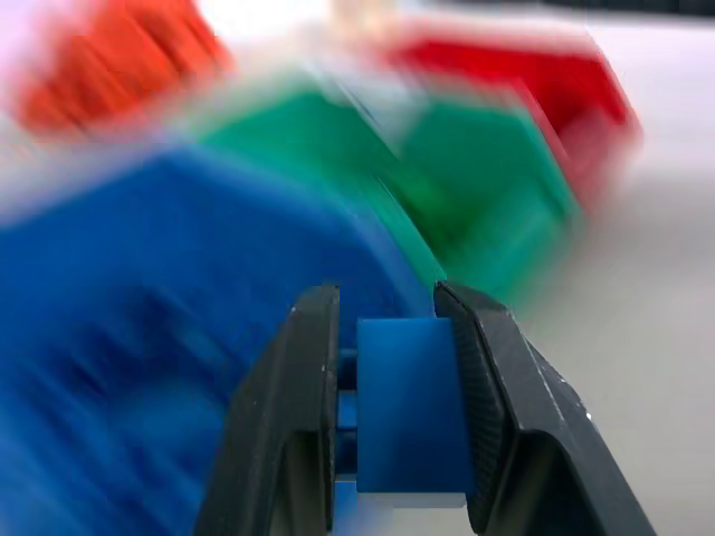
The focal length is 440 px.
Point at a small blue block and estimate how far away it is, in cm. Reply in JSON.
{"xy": [413, 443], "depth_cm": 7.0}
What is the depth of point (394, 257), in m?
0.14
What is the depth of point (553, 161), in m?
0.22
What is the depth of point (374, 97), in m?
0.27
